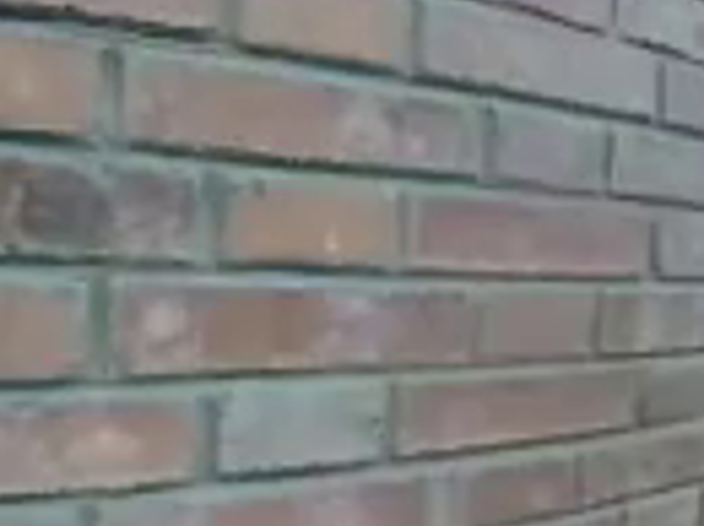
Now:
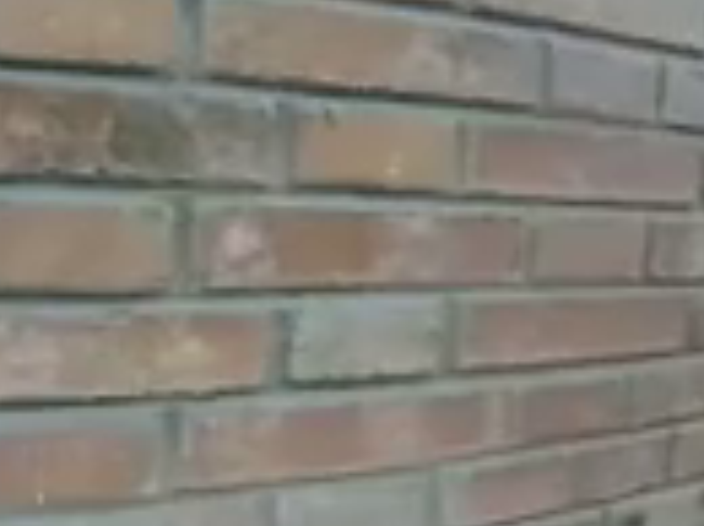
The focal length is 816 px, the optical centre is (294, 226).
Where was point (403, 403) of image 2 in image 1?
[341, 493]
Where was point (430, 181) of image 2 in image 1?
[369, 256]
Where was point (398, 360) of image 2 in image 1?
[335, 447]
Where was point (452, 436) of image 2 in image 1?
[394, 525]
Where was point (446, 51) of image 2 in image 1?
[386, 119]
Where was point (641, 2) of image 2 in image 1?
[587, 67]
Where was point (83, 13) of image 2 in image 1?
out of view
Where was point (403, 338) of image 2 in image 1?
[341, 424]
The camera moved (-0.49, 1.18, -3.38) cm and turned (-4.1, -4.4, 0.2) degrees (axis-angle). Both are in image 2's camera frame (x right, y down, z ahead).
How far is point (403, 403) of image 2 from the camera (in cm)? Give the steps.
Match in image 1: (341, 493)
Lens distortion: too large to triangulate
Estimated depth ≈ 51.9 cm
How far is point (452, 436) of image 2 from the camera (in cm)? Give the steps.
Match in image 1: (394, 525)
Lens distortion: too large to triangulate
Estimated depth ≈ 54.1 cm
